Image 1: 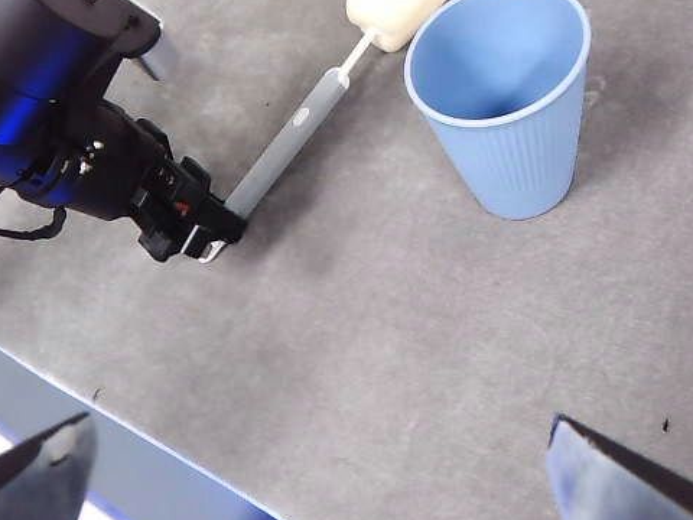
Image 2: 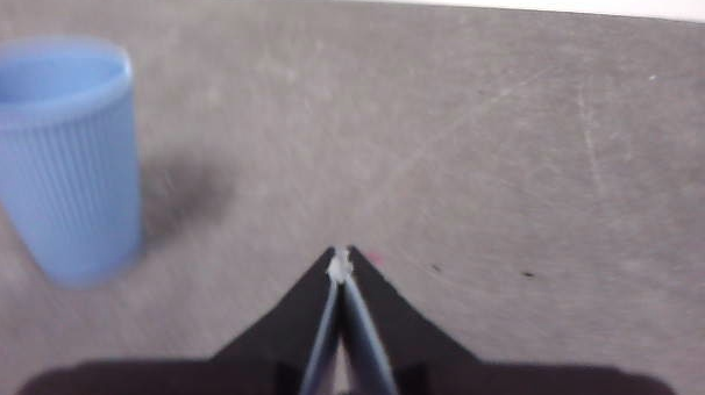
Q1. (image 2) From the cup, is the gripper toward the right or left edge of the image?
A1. right

